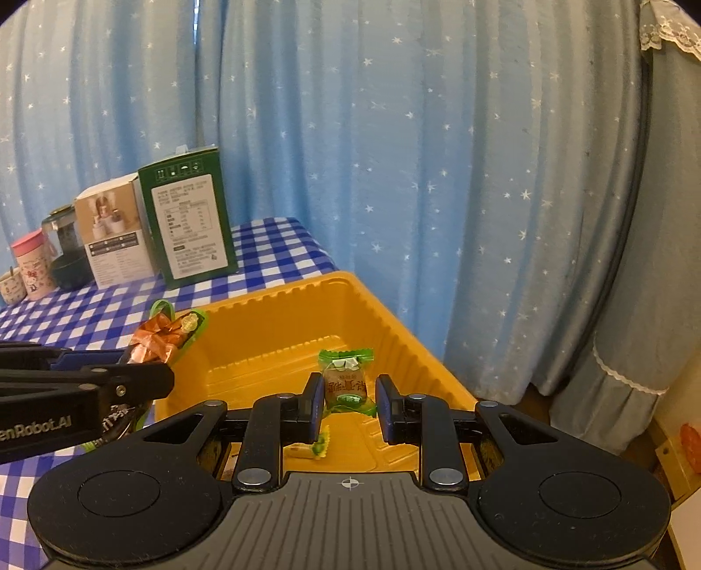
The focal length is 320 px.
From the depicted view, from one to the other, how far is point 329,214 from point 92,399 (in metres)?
0.772

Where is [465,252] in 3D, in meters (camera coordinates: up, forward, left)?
(0.149, 0.922, -0.344)

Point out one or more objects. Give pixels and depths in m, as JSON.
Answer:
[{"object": "yellow tray", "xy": [397, 326], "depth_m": 0.278}]

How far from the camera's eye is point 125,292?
0.473 m

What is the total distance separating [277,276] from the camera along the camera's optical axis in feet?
1.598

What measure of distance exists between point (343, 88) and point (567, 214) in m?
0.680

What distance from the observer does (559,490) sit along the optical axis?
45 mm

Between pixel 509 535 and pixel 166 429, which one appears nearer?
pixel 509 535

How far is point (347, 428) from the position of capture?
268 mm

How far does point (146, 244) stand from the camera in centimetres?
49.5

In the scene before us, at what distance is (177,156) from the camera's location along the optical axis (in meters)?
0.385

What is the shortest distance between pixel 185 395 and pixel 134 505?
9.33 inches

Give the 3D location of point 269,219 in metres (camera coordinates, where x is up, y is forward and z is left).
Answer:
(0.196, 0.741, 0.189)

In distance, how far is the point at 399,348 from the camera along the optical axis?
0.266m

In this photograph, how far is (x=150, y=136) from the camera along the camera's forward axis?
1.820 feet

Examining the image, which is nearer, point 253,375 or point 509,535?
point 509,535

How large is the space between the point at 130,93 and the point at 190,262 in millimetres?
594

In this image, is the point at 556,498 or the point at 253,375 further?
the point at 253,375
